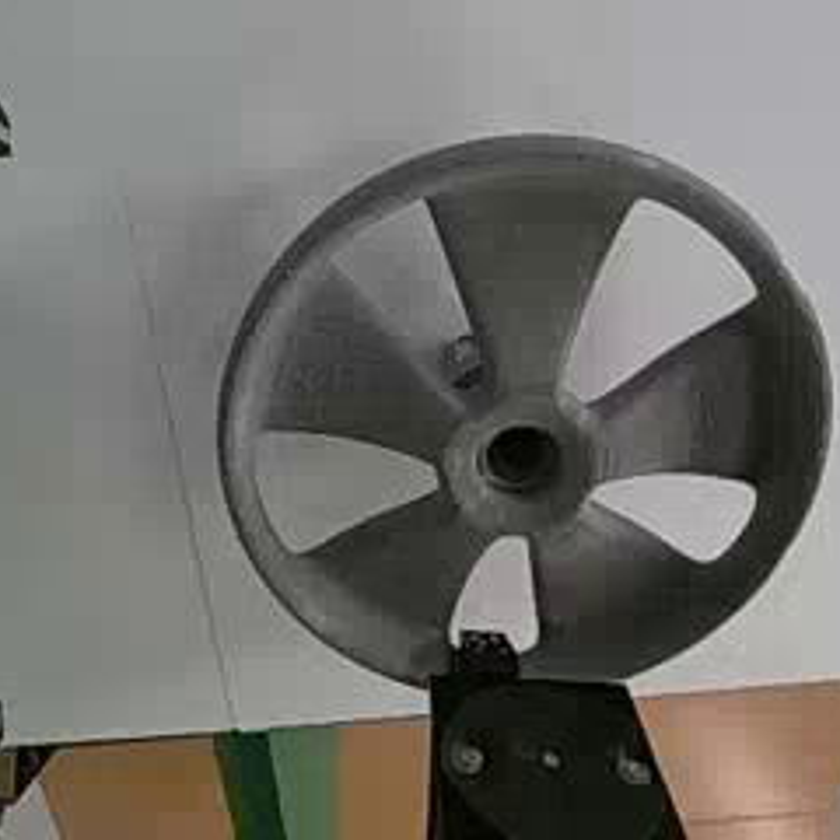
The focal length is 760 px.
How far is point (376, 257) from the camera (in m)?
0.436
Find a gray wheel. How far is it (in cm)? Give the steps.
Position in the image: (719, 411)
Endpoints: (223, 419), (828, 398)
Size in the image = √((828 - 223)² + (419 - 398)²) = 605 px
Actual size ≈ 27.1 cm
Distance from the camera = focal length · actual size / size in the image = 760 · 27.1 / 605 = 34.0 cm
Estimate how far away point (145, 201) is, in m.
0.418
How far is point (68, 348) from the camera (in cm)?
45.4
